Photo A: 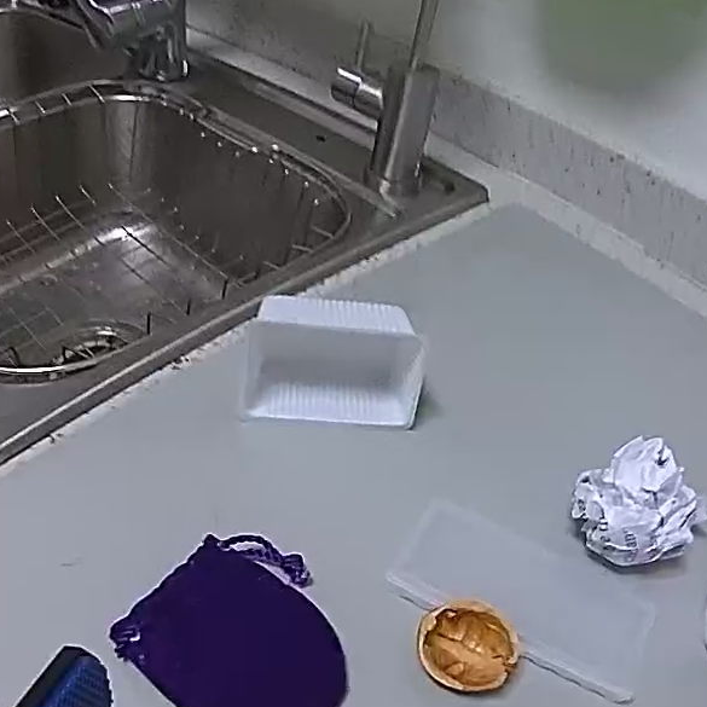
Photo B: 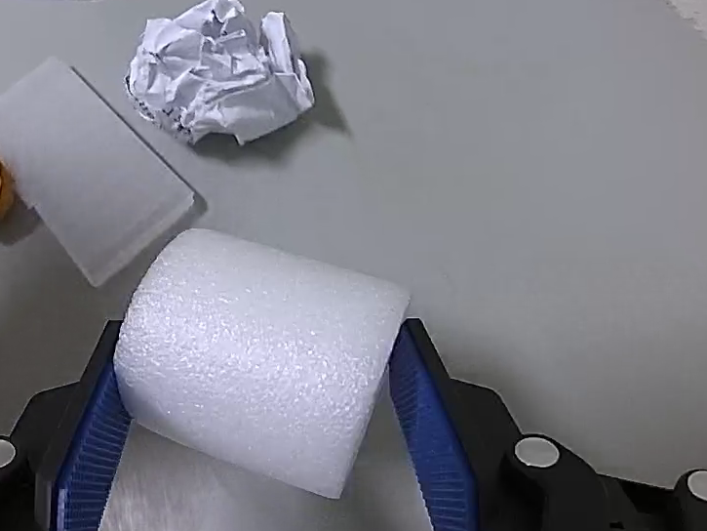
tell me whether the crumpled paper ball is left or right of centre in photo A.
right
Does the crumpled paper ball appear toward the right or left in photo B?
left
